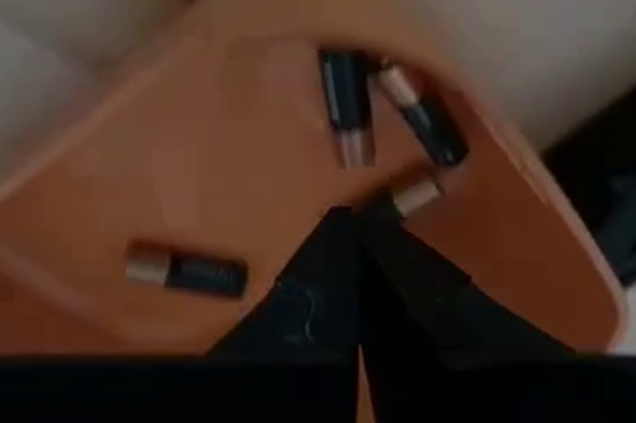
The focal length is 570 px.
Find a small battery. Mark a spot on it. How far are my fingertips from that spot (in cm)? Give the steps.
Where the fingertips would meet: pixel (357, 225), depth ≈ 10.9 cm
Small battery: pixel (192, 272), depth ≈ 21.7 cm
Ahead = object depth - fingertip depth = 21.7 - 10.9 = 10.8 cm
Right of the fingertips ≈ -5.2 cm
Down from the fingertips ≈ 3.7 cm
Total distance = √(ahead² + right² + down²) = √(10.8² + (-5.2)² + 3.7²) = 12.5 cm
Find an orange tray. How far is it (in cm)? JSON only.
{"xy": [192, 167], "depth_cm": 19.6}
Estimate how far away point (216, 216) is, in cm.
20.9
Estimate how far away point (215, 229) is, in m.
0.21
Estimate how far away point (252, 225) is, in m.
0.21
